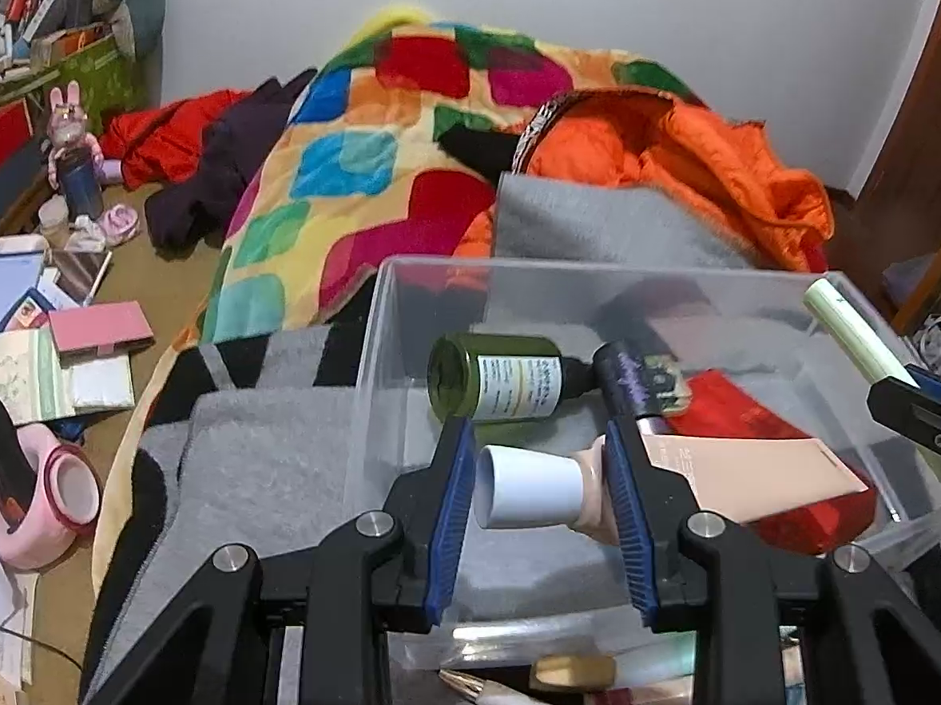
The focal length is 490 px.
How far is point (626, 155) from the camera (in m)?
0.525
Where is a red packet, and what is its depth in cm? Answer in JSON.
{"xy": [722, 410], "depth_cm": 25.4}
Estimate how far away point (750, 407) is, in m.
0.254
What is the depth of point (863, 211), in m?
2.082
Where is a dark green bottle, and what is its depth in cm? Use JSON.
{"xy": [486, 378], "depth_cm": 20.0}
